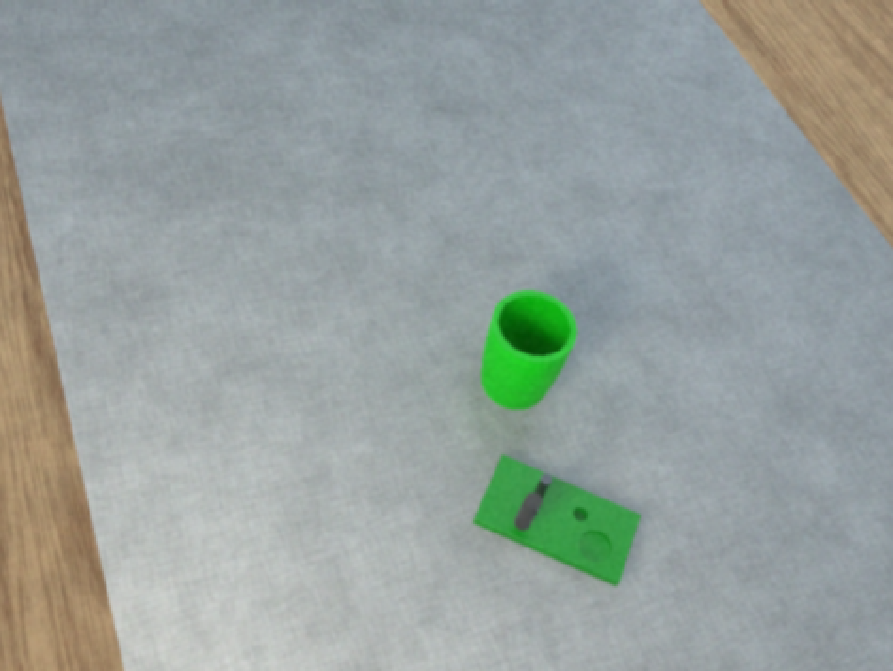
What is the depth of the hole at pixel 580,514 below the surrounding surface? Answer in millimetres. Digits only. 6
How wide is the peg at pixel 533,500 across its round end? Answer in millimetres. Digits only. 12
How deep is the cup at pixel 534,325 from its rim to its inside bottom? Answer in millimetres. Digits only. 76
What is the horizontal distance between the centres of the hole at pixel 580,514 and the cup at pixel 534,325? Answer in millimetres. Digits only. 123
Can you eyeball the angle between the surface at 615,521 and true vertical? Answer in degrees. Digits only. 90
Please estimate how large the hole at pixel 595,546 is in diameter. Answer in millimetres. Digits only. 24
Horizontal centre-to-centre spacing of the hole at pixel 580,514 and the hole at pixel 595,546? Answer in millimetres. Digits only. 26
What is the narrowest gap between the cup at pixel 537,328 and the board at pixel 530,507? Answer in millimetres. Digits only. 43
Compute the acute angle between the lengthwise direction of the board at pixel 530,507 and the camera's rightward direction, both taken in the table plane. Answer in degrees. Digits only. 23
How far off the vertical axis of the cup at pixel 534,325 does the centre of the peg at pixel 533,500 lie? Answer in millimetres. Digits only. 124
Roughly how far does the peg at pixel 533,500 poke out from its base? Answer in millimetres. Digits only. 38
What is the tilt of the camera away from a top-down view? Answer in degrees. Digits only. 35
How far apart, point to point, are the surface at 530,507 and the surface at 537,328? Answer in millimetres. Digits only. 154
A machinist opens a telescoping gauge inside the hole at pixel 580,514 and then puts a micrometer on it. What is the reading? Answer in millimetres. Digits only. 11
